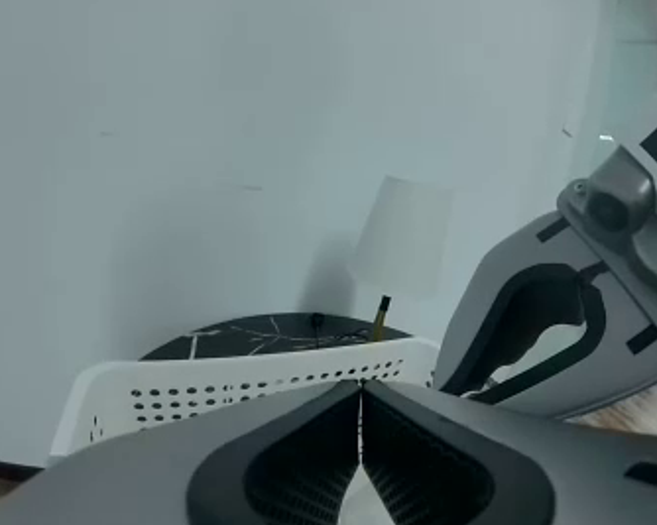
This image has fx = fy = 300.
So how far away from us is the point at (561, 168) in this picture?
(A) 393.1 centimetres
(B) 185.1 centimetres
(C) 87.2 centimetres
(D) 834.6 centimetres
(C) 87.2 centimetres
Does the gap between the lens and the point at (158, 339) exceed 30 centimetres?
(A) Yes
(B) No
(A) Yes
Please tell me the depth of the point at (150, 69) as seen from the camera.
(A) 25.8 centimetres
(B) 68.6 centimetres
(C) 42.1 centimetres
(C) 42.1 centimetres
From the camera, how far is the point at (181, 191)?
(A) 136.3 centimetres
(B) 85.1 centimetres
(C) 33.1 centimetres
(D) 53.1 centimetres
(D) 53.1 centimetres
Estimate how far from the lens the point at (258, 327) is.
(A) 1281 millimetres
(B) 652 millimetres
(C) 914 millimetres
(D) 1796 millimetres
(B) 652 millimetres
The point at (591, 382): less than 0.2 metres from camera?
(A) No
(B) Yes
(B) Yes
